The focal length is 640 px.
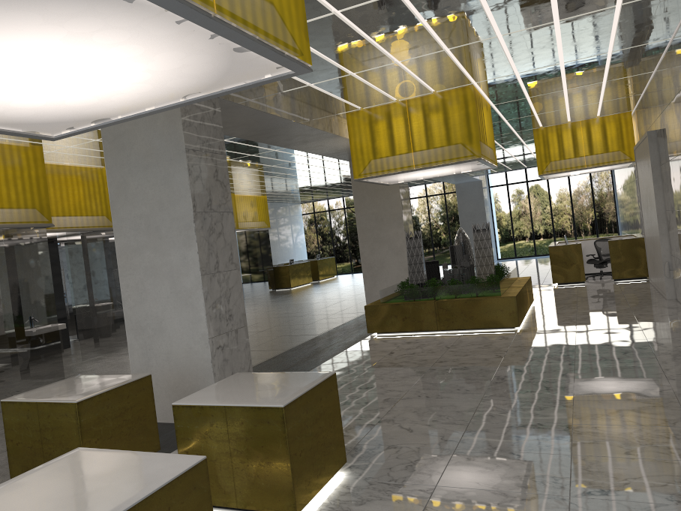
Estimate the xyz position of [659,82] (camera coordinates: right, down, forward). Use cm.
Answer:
(747, -415, 1766)

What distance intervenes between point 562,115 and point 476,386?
1516cm

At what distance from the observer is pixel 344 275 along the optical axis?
49.7 m

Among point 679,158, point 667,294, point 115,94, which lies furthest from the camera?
point 667,294

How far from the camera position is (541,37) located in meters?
13.0

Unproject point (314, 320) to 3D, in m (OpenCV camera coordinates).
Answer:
(-0.93, 2.25, 22.40)

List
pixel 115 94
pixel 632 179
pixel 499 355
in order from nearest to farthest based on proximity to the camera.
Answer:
pixel 115 94 → pixel 499 355 → pixel 632 179

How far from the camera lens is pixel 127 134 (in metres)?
10.1

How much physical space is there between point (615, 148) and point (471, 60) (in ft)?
44.7

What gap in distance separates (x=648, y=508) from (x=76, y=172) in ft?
54.3

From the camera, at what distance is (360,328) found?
768 inches

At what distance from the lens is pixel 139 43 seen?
421 centimetres

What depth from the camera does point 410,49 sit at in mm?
12166

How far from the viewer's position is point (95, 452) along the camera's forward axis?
493 centimetres

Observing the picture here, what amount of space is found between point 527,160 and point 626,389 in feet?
102

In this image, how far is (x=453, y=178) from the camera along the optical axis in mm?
39238

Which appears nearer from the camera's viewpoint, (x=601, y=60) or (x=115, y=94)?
(x=115, y=94)

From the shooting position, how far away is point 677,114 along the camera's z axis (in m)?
15.4

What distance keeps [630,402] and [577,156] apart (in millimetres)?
17661

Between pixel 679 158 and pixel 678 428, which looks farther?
pixel 679 158

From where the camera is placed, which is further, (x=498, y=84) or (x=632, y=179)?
(x=632, y=179)

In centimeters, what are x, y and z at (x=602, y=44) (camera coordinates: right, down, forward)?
(508, -420, 1437)

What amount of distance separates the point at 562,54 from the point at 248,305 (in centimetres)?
2015
